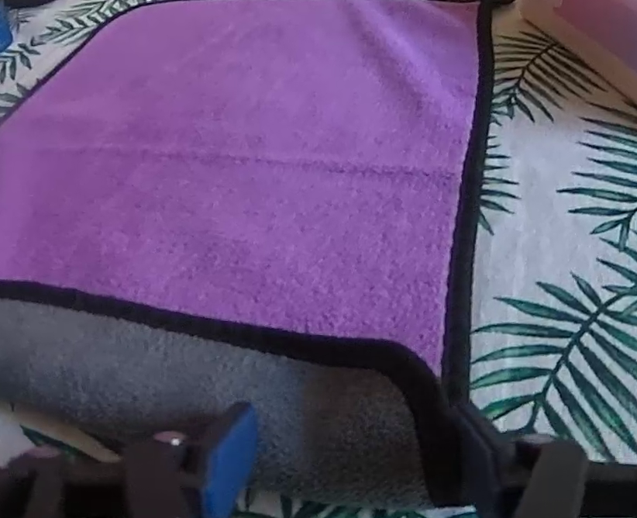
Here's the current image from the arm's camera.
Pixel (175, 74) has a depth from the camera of 31 cm.
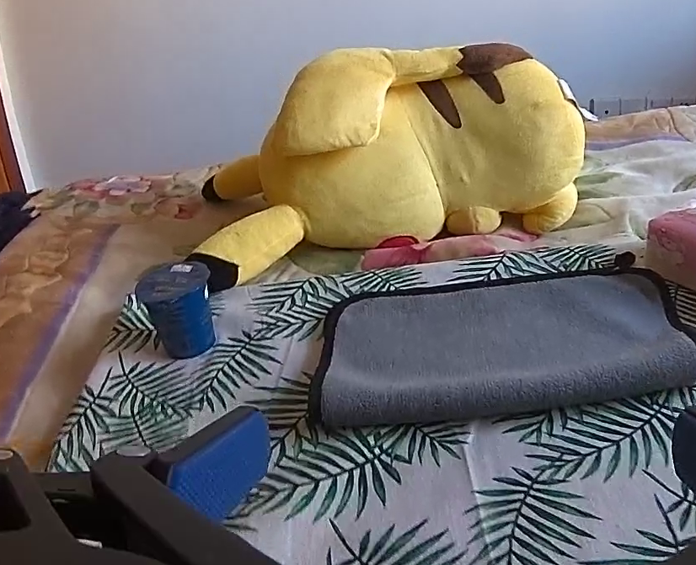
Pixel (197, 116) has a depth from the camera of 169 cm.
